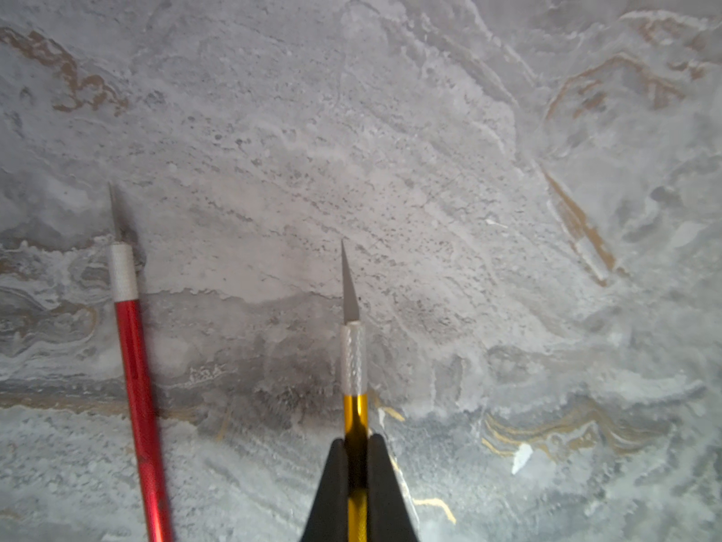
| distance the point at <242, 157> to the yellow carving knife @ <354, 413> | 3.9 in. |
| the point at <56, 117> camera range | 4.5 in. |
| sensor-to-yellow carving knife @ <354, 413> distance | 3.8 in. |
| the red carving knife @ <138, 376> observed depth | 4.3 in. |
